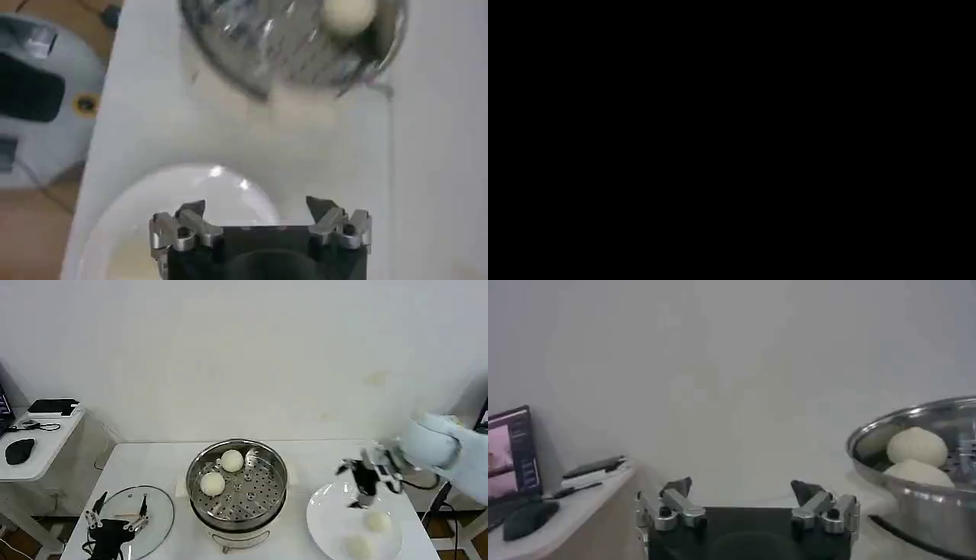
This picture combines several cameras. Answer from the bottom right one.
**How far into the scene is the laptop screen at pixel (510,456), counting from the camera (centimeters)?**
69.9

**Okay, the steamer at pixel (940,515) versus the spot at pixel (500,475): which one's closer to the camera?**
steamer at pixel (940,515)

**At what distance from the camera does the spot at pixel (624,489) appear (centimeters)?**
74.6

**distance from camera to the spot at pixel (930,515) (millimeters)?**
242

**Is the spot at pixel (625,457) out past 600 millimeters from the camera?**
Yes.

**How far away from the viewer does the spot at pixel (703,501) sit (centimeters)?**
74.2

